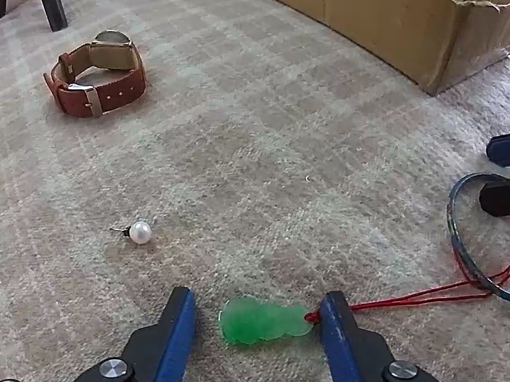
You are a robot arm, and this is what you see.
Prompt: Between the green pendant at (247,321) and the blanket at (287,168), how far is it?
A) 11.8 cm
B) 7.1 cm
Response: B)

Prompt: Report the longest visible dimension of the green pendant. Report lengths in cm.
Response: 3.0 cm

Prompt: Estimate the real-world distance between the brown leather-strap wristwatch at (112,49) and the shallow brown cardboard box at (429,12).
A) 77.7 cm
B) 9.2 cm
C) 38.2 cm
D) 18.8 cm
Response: D)

